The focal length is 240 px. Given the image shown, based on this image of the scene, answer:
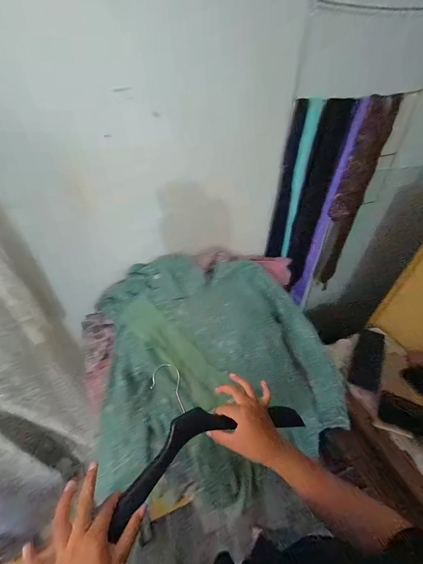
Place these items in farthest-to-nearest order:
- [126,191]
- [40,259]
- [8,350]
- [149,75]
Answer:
[149,75] > [126,191] > [40,259] > [8,350]

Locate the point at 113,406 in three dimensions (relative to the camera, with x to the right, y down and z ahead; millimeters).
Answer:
(-243, 308, 592)

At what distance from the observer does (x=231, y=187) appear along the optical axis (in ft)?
2.726

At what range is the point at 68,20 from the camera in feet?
2.431

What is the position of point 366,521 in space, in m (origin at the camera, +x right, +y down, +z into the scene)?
(0.213, 0.328, 0.327)

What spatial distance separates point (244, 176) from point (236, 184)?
38mm

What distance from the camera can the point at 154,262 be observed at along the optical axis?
2.288ft

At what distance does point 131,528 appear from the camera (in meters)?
0.313

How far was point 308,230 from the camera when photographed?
0.940 metres

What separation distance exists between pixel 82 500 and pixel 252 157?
86.0 cm

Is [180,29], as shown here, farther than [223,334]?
Yes

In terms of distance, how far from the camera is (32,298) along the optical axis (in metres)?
0.576

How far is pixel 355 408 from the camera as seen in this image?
777mm

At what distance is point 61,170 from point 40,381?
53.6cm

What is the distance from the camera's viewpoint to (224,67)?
744mm

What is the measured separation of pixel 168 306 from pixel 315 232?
25.37 inches

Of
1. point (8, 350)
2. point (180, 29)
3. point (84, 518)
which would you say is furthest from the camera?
point (180, 29)

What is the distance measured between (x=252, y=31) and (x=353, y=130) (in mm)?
389

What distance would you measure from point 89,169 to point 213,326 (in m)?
0.525

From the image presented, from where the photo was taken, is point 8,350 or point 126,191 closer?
point 8,350

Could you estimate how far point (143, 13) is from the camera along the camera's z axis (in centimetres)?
75.1

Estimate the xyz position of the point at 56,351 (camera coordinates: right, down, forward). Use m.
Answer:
(-0.418, 0.188, 0.644)
